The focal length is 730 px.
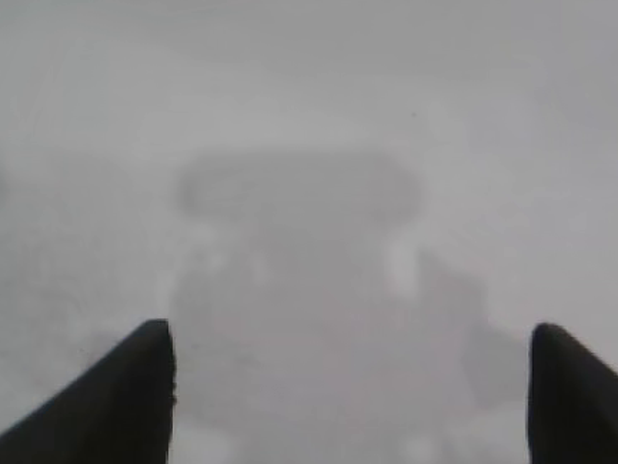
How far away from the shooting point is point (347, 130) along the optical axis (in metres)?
0.265

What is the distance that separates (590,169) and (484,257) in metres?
0.052

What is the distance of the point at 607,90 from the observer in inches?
10.53

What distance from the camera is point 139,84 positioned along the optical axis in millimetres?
264

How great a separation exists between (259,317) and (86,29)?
4.71 inches

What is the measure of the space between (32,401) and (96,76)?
4.47 inches

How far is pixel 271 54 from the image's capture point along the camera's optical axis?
26.5 centimetres

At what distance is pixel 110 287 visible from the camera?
261 mm

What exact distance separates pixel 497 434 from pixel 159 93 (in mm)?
170

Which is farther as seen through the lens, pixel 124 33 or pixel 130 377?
pixel 124 33

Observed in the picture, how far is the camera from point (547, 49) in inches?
10.53

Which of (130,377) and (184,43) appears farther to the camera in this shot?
(184,43)

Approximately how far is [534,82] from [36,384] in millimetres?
206

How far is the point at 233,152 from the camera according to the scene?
0.864 ft

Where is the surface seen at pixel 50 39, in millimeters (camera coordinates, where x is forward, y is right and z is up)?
(264, -91, 69)

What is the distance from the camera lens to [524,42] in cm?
26.7

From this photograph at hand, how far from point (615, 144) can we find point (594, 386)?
0.633ft

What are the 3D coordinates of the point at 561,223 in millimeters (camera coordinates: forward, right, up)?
(265, 93, 3)

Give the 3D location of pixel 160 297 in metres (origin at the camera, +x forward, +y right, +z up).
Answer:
(0.261, -0.051, -0.023)

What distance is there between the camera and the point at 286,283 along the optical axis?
26.2cm
